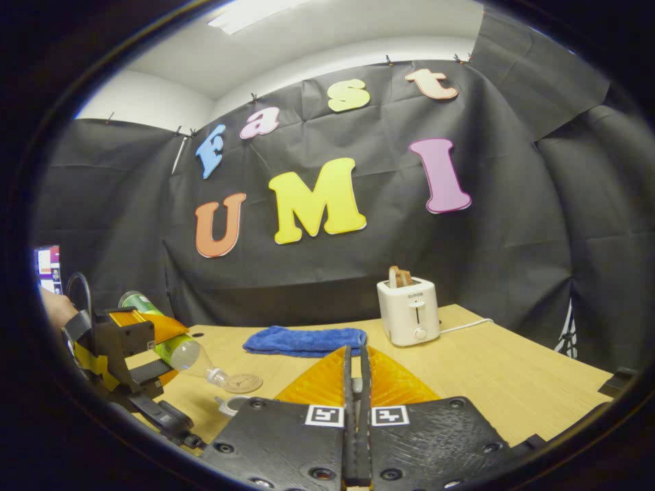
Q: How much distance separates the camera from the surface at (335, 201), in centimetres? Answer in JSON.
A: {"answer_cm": 75.9}
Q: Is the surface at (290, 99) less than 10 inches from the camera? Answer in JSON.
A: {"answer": false}
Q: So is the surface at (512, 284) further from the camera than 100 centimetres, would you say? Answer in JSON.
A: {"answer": false}
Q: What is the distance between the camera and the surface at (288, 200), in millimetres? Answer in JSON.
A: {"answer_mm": 819}
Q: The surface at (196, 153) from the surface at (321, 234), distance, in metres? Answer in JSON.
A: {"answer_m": 1.054}
